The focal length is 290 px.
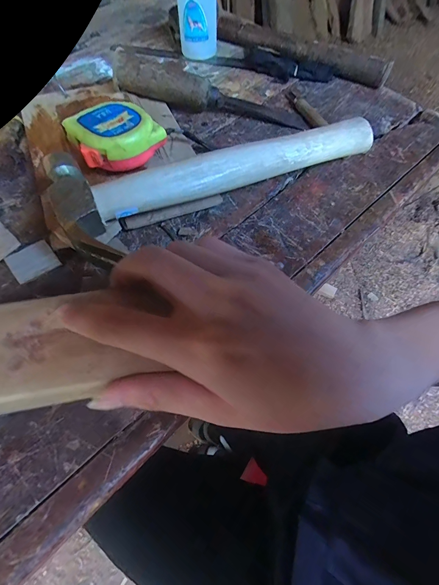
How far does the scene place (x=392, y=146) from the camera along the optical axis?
0.33 meters

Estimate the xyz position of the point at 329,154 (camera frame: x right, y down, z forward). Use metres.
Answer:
(0.106, -0.134, 0.279)

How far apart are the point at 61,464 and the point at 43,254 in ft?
0.50

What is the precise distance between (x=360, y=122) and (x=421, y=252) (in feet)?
5.11

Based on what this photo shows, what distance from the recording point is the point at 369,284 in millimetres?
1362

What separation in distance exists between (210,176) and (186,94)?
0.516 feet

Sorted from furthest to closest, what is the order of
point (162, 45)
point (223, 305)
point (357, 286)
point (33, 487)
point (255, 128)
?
point (357, 286), point (162, 45), point (255, 128), point (33, 487), point (223, 305)

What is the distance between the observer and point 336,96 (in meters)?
0.38

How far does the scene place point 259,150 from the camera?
9.91 inches

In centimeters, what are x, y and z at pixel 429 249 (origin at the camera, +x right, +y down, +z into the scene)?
(113.1, -23.2, 154.7)

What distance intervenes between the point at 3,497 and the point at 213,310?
0.17 m

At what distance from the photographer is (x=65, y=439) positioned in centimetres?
17.9

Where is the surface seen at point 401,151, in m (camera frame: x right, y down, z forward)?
(0.210, -0.163, 0.331)

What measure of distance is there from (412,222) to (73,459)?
1.90m

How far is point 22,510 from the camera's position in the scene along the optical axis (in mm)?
162

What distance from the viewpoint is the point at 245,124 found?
344 mm

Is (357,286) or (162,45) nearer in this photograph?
(162,45)

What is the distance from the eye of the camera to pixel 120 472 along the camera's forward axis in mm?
174

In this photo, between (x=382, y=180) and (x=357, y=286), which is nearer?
(x=382, y=180)

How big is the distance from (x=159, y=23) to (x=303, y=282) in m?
0.51

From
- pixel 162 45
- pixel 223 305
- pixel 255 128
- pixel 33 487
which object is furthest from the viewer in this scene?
pixel 162 45

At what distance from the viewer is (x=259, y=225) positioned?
266 millimetres
